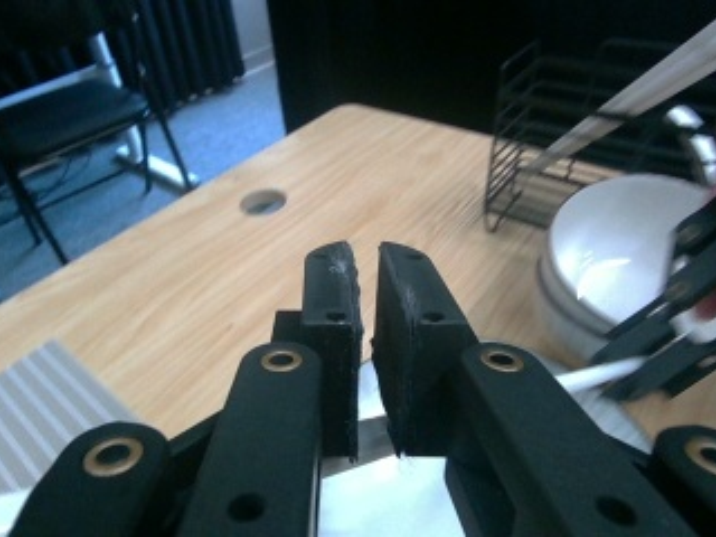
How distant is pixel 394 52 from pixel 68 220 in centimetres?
122.7

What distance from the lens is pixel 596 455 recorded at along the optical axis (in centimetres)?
5.5

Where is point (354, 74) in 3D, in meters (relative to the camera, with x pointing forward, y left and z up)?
(1.556, 0.014, 0.618)

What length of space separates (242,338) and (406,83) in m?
1.36

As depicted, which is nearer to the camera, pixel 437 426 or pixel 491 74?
pixel 437 426

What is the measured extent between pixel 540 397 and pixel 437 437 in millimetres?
24

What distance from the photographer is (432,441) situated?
3.30 inches

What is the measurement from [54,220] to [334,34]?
1132 mm

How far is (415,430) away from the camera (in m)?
0.08

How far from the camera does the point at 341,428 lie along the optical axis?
0.266ft

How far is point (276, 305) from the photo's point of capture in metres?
0.39

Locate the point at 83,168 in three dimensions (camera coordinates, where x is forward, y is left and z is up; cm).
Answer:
(187.1, 110.7, 40.2)

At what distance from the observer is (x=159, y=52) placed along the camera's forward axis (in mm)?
2060

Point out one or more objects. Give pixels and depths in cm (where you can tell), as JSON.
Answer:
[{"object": "white bowl", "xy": [616, 253], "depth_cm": 30.2}, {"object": "wire basket", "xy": [560, 124]}]

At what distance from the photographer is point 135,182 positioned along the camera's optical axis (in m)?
1.77

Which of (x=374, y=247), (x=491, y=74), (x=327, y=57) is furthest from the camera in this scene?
(x=327, y=57)

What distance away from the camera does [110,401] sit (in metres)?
0.32

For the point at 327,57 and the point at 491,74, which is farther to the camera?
the point at 327,57
